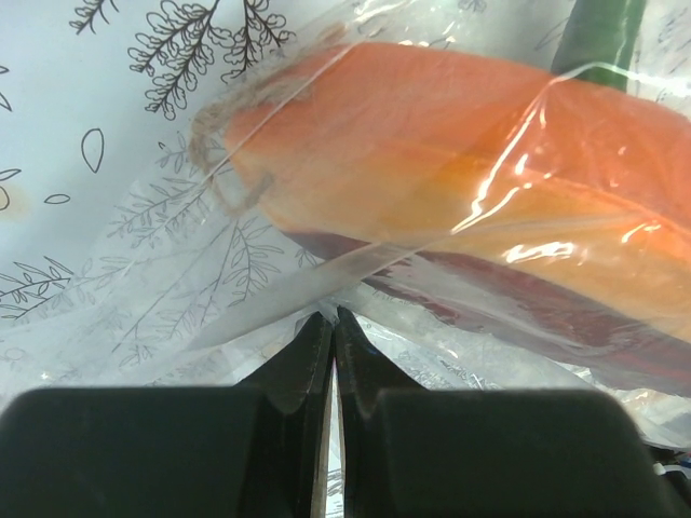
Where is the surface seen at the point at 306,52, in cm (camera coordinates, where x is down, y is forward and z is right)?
(-4.5, 9.1, -0.7)

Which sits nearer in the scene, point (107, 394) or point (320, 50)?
point (107, 394)

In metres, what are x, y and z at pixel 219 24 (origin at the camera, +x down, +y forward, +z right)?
(-0.048, 0.084, -0.024)

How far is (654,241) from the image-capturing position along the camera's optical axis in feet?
0.258

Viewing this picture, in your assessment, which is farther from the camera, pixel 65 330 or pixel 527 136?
pixel 65 330

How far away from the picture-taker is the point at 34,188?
4.00 inches

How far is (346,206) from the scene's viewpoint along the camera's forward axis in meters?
0.089

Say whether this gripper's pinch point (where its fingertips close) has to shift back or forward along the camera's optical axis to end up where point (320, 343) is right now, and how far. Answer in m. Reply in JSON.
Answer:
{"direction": "back", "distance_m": 0.046}

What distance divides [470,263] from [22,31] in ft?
0.327

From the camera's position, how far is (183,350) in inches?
5.99

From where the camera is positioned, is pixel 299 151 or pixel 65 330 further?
pixel 65 330

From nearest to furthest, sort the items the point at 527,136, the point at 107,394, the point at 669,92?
the point at 107,394 < the point at 527,136 < the point at 669,92

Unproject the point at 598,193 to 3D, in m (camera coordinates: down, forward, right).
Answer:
(-0.013, 0.077, 0.048)

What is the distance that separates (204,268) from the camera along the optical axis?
12.7cm

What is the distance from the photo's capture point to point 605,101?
0.080 m

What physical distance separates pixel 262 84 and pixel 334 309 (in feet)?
0.232

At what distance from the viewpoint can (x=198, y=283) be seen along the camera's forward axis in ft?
0.430

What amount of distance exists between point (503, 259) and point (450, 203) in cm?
1.7

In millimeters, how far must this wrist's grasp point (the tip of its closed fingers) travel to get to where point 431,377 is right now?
65

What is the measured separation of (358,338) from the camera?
108mm

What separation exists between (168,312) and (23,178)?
56 millimetres

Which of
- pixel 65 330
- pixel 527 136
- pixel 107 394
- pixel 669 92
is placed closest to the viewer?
pixel 107 394

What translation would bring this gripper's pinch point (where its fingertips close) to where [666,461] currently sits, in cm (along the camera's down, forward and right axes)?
(12.7, 15.8, 24.3)

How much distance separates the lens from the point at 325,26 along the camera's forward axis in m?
0.088

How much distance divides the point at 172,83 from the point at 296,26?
29 mm

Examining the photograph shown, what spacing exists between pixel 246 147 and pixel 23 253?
0.073 m

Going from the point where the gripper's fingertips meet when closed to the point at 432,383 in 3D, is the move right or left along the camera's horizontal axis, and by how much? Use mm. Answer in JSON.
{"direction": "right", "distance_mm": 44}
